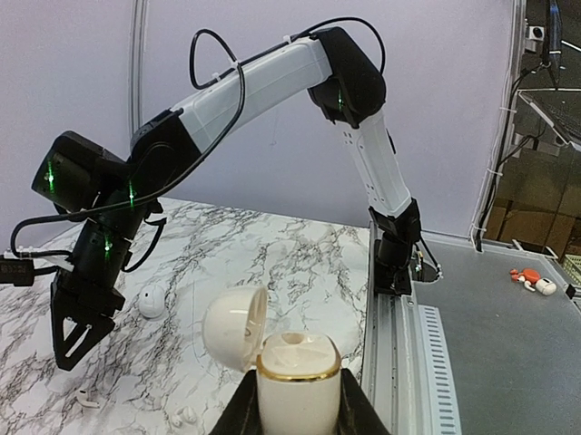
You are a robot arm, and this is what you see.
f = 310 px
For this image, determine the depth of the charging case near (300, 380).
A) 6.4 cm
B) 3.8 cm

A)

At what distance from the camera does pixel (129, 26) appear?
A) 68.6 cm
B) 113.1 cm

A)

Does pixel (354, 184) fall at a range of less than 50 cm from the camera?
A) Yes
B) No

B)

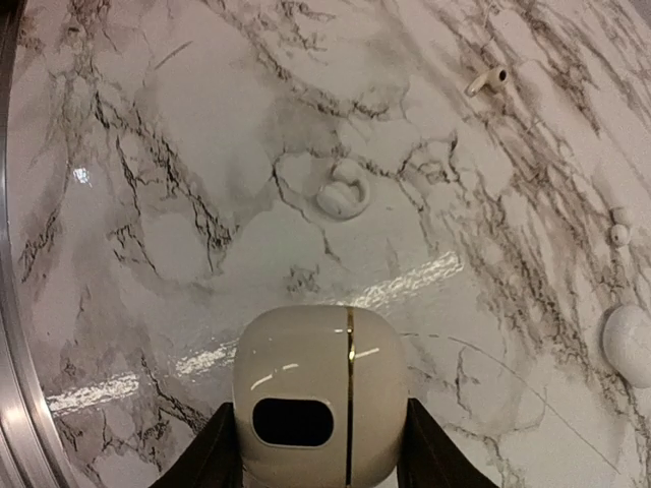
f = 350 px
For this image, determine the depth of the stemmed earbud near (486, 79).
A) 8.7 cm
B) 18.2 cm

B)

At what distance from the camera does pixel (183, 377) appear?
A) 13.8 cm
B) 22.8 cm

A)

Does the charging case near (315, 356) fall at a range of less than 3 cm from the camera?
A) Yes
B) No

B)

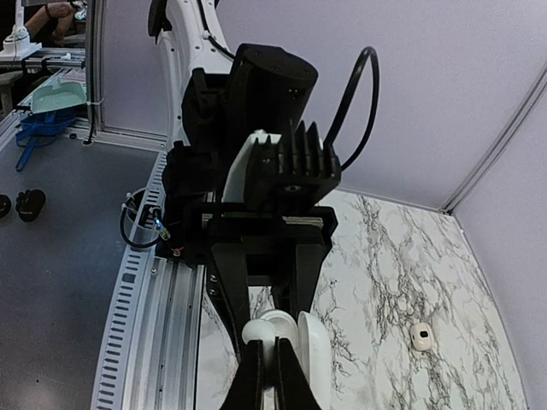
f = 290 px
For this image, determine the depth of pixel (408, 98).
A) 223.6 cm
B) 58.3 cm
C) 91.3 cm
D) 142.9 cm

B)

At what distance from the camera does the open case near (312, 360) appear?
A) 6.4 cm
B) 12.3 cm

B)

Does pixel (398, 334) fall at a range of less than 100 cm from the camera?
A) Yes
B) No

A)

